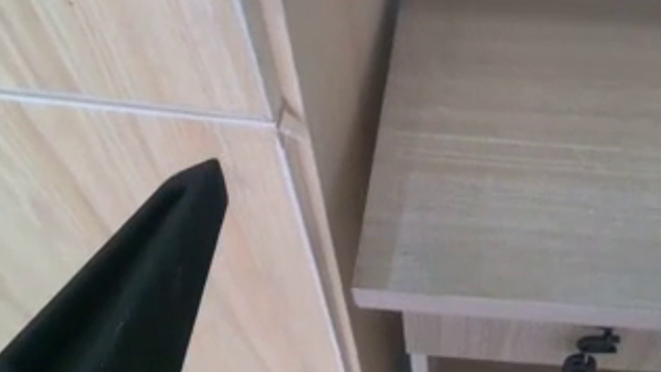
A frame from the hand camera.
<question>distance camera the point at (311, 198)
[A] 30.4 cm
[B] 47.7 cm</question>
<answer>[B]</answer>
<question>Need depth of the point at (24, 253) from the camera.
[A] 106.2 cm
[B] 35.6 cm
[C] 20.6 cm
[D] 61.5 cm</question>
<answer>[D]</answer>
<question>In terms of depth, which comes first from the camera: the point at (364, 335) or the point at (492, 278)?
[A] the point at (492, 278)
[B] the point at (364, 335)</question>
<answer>[A]</answer>
